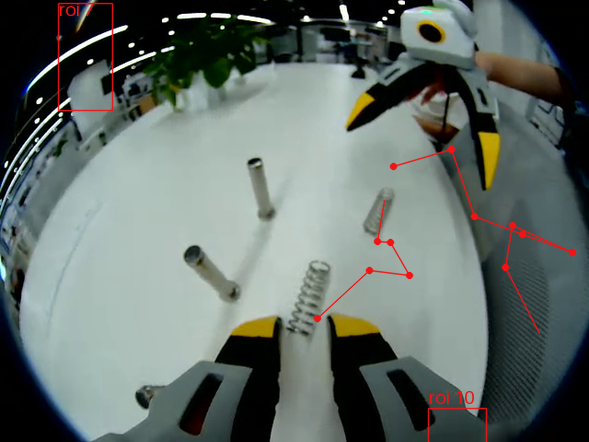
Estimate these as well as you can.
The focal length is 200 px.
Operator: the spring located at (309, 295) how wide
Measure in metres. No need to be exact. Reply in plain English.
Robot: Something like 0.02 m.
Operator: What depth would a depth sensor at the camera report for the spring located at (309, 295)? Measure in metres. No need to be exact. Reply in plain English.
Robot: Looks like 0.13 m.
